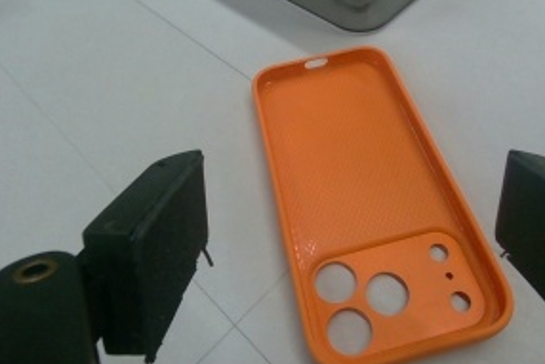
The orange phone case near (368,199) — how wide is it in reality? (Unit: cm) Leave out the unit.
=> 7.6
